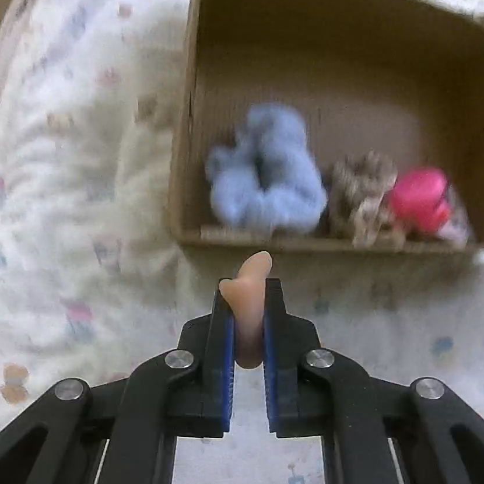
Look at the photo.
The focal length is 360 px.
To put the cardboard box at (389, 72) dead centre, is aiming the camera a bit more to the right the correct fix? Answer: yes
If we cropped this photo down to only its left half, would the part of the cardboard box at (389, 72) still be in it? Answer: no
